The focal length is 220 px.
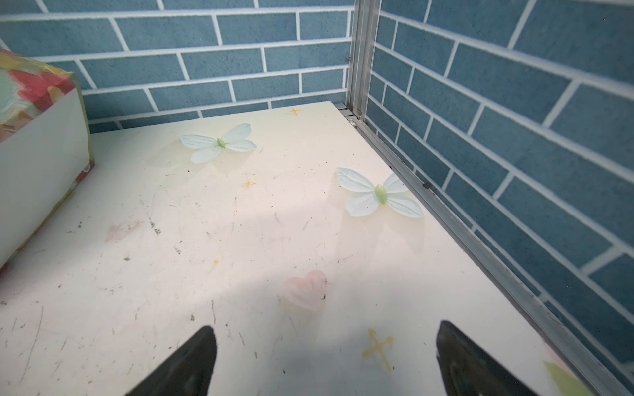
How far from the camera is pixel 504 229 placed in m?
0.257

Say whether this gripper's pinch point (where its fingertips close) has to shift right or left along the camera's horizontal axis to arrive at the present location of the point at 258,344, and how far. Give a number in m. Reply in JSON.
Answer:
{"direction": "left", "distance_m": 0.045}

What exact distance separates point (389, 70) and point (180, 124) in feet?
1.189

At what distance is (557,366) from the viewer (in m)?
0.157

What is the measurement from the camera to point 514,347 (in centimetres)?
16.4

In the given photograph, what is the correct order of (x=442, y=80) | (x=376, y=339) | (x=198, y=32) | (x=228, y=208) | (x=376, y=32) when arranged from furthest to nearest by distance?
(x=376, y=32) → (x=198, y=32) → (x=442, y=80) → (x=228, y=208) → (x=376, y=339)

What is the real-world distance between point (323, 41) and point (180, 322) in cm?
43.7

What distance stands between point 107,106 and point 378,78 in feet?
1.489

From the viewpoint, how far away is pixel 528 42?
0.647ft

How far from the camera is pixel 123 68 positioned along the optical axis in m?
0.326

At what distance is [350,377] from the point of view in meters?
0.150

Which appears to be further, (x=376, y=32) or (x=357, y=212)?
(x=376, y=32)

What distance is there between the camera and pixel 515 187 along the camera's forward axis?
23.5cm

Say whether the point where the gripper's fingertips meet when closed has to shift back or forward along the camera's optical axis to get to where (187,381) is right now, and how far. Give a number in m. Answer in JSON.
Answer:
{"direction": "back", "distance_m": 0.019}

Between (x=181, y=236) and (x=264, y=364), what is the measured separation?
142 mm

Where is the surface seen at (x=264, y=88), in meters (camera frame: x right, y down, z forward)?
(-0.102, -0.202, 0.411)

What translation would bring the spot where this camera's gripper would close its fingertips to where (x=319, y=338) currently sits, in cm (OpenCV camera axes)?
(-0.1, 4.1, 7.0)

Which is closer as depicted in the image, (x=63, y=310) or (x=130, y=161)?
(x=63, y=310)

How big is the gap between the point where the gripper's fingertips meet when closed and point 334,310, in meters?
0.089

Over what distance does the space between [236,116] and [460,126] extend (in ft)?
1.133

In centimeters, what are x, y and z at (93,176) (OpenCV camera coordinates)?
(-28.7, -3.5, 28.2)

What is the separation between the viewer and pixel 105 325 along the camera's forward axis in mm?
167

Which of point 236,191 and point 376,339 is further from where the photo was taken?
point 236,191

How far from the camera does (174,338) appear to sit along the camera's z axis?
0.162 metres

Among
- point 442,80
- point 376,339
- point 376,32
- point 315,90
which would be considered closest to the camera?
point 376,339

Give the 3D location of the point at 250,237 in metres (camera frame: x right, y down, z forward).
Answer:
(-0.070, 0.030, 0.224)

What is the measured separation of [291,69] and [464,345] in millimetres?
443
